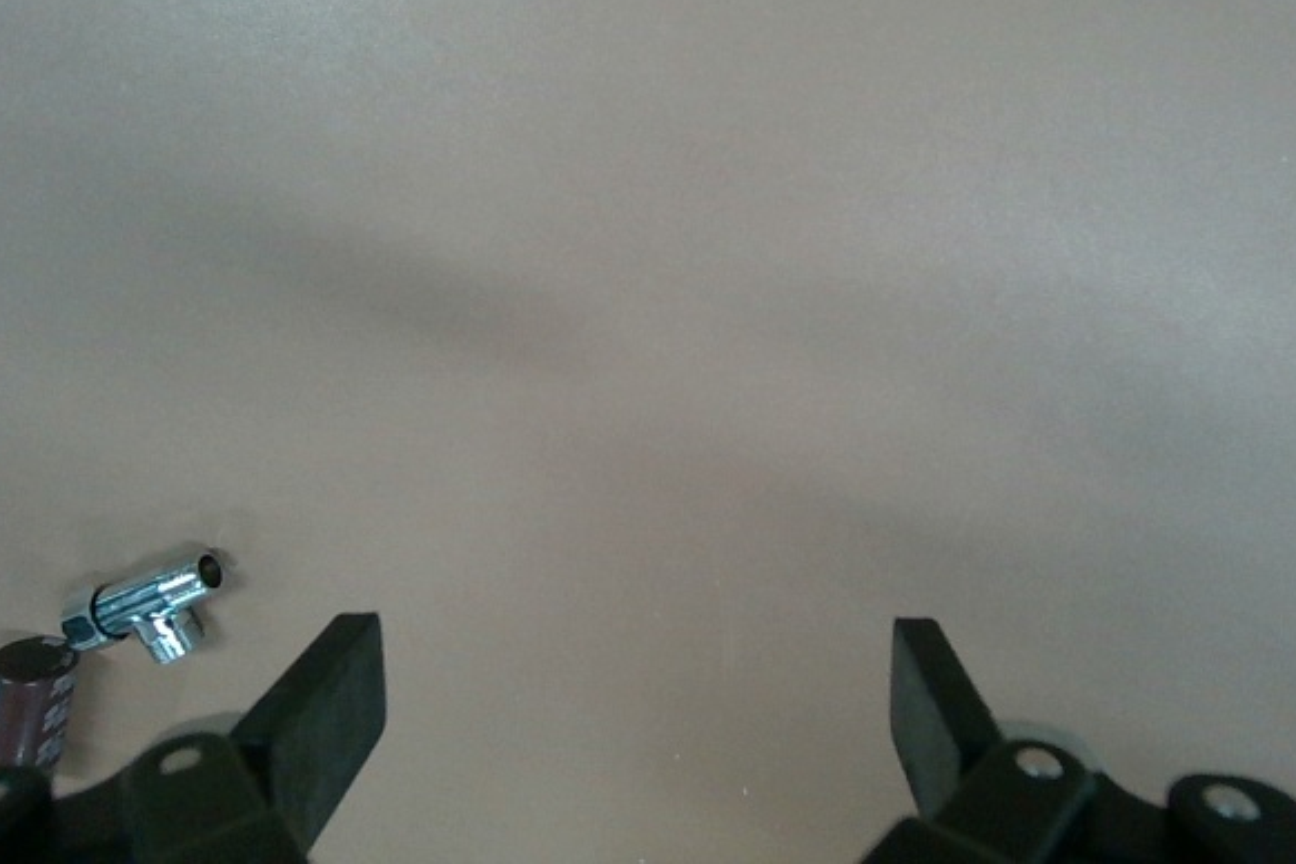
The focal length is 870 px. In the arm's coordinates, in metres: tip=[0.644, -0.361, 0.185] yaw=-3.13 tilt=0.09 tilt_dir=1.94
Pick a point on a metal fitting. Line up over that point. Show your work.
Metal fitting: pixel (152, 606)
Going straight down, the gripper lands at: (649, 412)
Gap right in the image ≈ -0.202 m
Gap up in the image ≈ -0.072 m
Image right, in the arm's axes = (cos(yaw), sin(yaw)) = (cos(-3.13), sin(-3.13)) = (-1.000, -0.012)
Image up, in the arm's axes = (-sin(yaw), cos(yaw)) = (0.012, -1.000)
Move = gap right · image right + gap up · image up = -0.202 · (-1.000, -0.012) + (-0.072) · (0.012, -1.000) = (0.201, 0.074) m
Target = tip + move = (0.644, -0.361) + (0.201, 0.074) = (0.845, -0.287) m
Length of the move = √(0.201² + 0.074²) = 0.214 m
Lined up already (within 0.02 m)? 0.214 ≥ 0.02, so no
